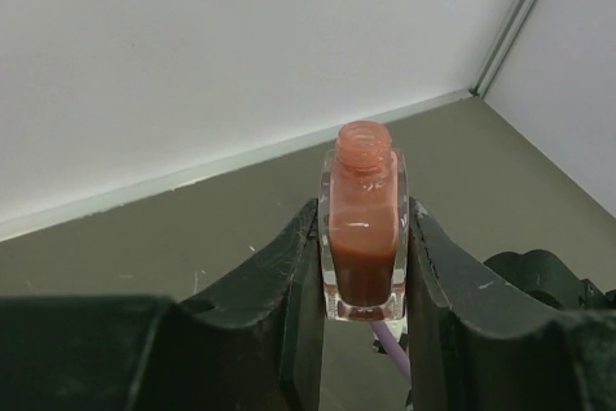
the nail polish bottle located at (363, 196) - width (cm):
2
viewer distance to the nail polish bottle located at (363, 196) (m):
0.11
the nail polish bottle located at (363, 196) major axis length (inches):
2
